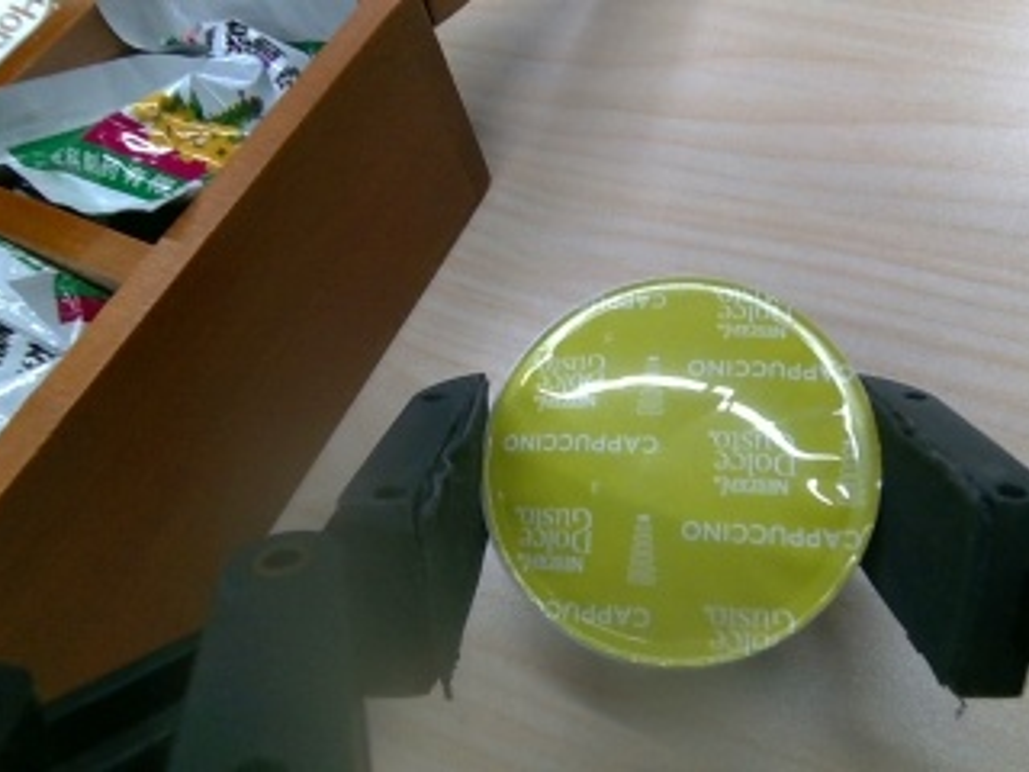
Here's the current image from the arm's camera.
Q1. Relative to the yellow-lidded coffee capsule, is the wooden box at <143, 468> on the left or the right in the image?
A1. left

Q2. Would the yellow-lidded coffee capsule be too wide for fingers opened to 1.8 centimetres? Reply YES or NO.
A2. YES

